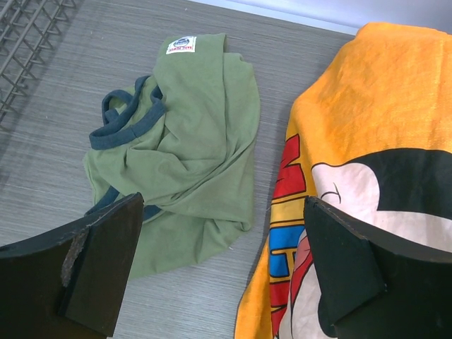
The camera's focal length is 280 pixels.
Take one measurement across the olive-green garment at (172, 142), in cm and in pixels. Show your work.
Physical size ~ 30.5 cm
Opposite edges: (164, 42), (183, 265)
Size in pixels = sqrt((183 - 164)**2 + (265 - 42)**2) = 224 px
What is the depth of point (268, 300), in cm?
32.1
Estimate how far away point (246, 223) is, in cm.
34.2
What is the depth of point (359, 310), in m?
0.09
